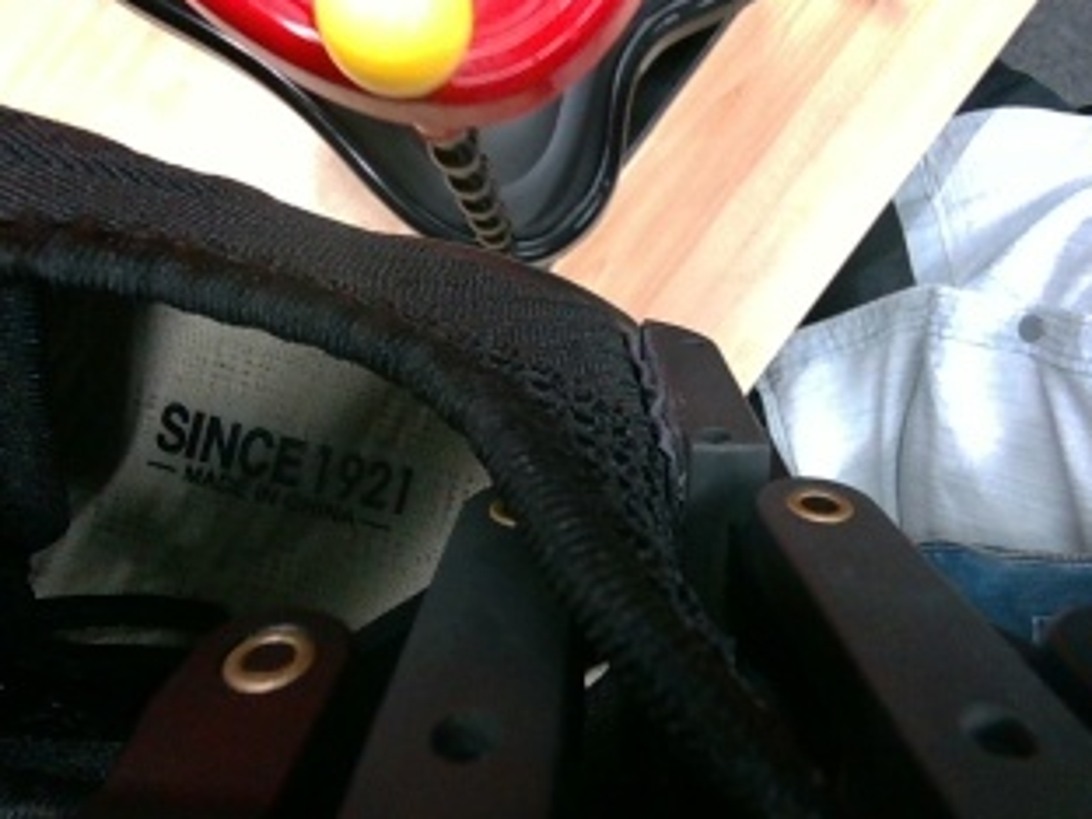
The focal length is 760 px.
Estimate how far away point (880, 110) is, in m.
0.488
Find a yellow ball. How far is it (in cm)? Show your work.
Pixel: (393, 22)
Edges: (320, 38), (470, 38)
Size in pixels = 470 - 320 = 150 px
Physical size ≈ 2.9 cm
Depth = focal length × physical size / size in pixels = 760 × 2.9 / 150 = 14.7 cm
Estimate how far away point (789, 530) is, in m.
0.076
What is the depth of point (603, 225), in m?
0.490
